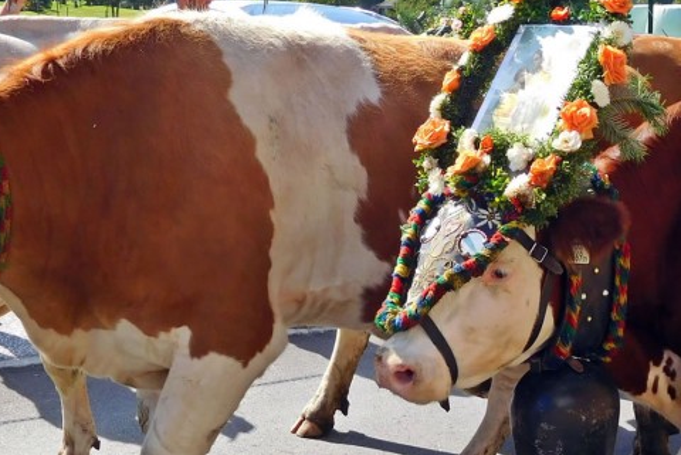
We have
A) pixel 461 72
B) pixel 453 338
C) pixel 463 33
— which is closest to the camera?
pixel 453 338

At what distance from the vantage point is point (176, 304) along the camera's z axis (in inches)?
133

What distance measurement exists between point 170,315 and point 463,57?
134 cm

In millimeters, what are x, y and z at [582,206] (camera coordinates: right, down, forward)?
(692, -61, 3046)

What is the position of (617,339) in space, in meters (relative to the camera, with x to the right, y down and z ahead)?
(0.87, 0.35, 3.33)

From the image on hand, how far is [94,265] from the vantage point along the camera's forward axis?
133 inches

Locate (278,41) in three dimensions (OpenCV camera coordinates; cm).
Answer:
(-22, -66, 382)

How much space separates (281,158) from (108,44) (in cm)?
68

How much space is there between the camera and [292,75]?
3.76 m

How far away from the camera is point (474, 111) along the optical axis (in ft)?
12.1

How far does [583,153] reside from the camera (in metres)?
3.11

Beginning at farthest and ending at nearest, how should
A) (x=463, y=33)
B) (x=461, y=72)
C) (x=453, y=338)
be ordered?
(x=463, y=33) → (x=461, y=72) → (x=453, y=338)

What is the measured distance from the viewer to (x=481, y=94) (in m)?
3.70

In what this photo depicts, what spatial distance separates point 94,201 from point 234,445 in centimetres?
193

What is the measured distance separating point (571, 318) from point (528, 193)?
0.45 meters

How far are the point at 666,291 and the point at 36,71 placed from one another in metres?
2.16

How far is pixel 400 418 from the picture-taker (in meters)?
5.31

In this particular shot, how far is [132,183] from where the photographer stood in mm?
3370

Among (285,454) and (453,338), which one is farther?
(285,454)

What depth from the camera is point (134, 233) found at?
11.0 ft

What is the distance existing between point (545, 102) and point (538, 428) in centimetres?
101

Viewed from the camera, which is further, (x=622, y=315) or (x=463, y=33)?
(x=463, y=33)

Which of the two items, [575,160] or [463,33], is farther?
[463,33]
